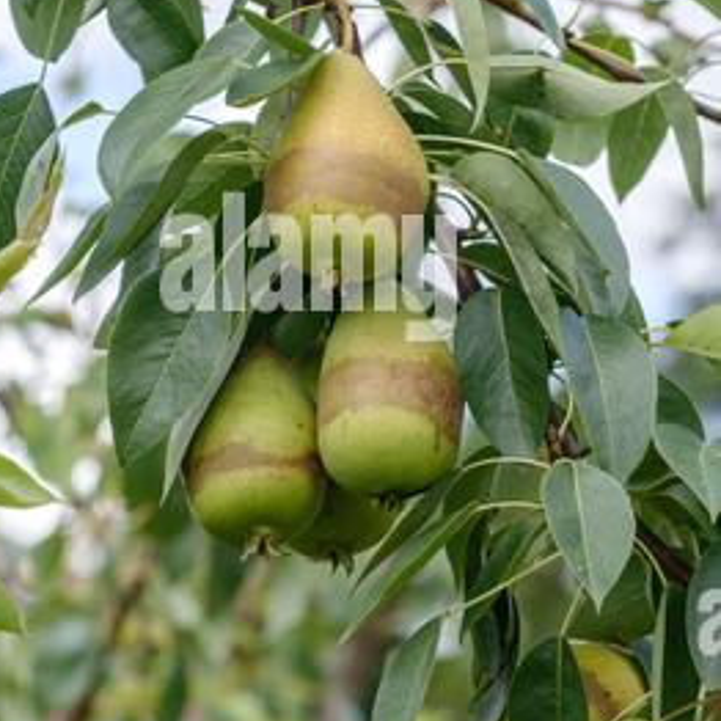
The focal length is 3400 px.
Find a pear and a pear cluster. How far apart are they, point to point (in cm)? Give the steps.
Pear: at (345, 171), depth ~ 137.0 cm
Pear cluster: at (367, 356), depth ~ 140.1 cm
Offset in the image plane ~ 7.5 cm
Depth offset = 140.1 - 137.0 = 3.1 cm
Total distance = sqrt(offset in the image plane**2 + depth offset**2) = sqrt(7.5**2 + 3.1**2) = 8.1 cm
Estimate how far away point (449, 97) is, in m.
1.505
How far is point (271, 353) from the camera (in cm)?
146.5
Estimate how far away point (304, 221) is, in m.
1.379
